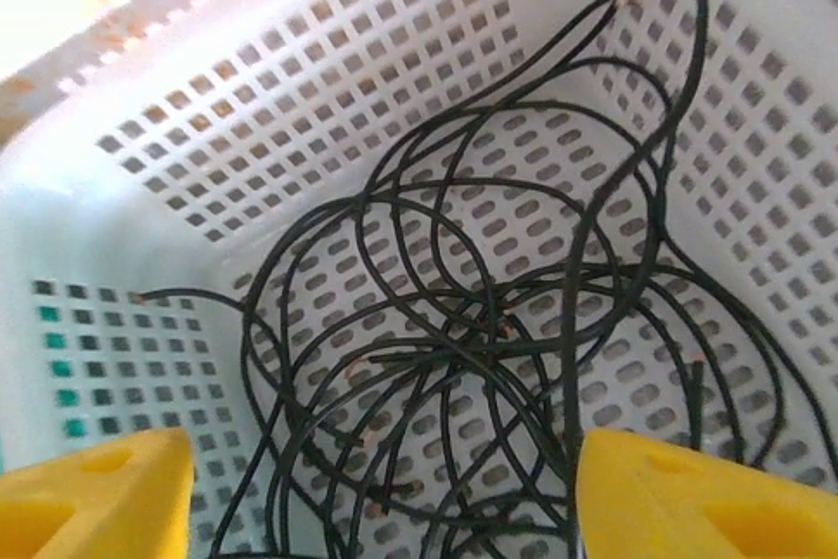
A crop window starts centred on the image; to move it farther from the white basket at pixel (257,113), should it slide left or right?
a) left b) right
b)
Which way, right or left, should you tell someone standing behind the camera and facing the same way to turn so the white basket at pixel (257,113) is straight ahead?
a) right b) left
b)
